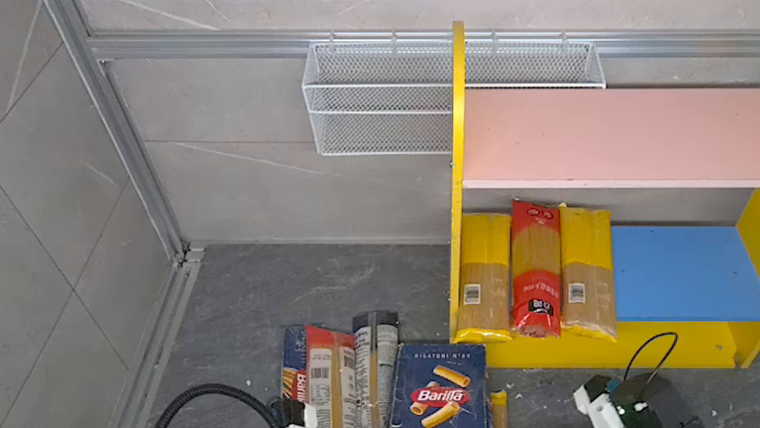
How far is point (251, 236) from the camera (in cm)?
125.5
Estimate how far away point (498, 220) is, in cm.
103.5
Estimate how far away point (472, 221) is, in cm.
102.9
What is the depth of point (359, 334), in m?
1.062
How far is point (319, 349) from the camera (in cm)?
101.5
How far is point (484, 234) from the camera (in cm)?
101.5
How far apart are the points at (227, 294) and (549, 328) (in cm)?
62.2
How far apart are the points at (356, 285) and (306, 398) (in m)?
0.282
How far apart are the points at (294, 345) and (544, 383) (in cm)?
42.4
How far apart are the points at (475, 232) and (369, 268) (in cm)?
26.5
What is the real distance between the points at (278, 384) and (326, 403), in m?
0.114
